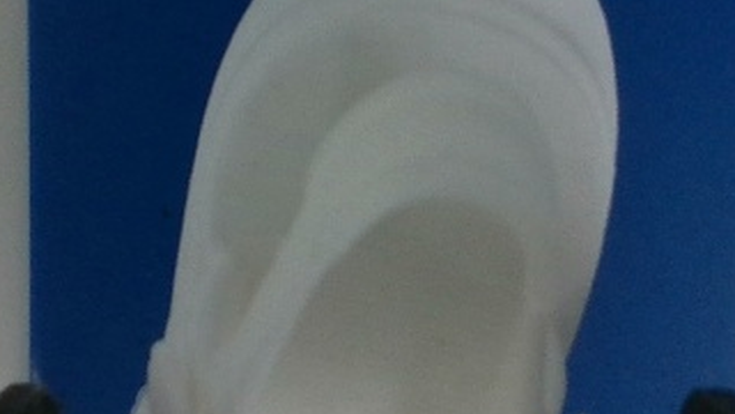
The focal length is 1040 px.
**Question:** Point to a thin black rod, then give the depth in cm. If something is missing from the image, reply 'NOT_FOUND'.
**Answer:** NOT_FOUND

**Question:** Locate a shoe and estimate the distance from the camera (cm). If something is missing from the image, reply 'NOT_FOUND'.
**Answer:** (375,240), 13 centimeters

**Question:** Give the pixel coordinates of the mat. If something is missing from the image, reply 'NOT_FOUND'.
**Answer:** (720,54)

